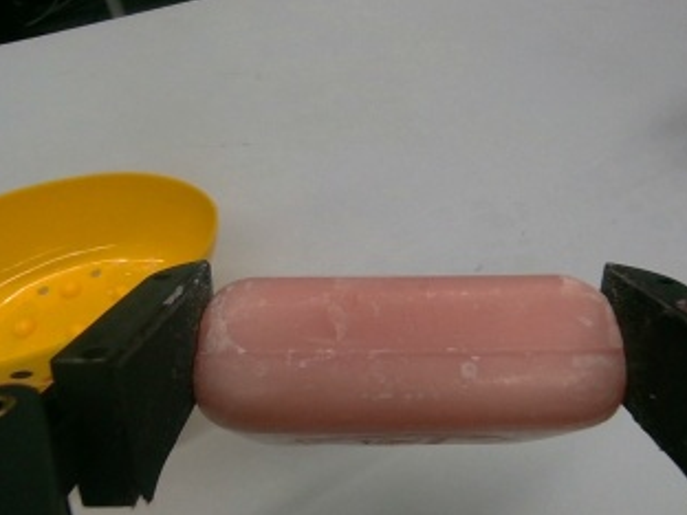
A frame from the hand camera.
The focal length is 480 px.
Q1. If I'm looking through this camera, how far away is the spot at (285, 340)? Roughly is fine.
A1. Close to 3 inches.

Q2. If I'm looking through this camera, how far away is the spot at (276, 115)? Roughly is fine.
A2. Close to 12 inches.

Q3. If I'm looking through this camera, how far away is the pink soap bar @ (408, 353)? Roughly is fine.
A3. Close to 3 inches.

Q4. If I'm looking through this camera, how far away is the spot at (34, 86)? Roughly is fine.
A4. Close to 12 inches.

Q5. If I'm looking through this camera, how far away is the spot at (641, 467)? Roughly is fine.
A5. Close to 7 inches.

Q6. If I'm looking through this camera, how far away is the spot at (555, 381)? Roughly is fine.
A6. Close to 3 inches.

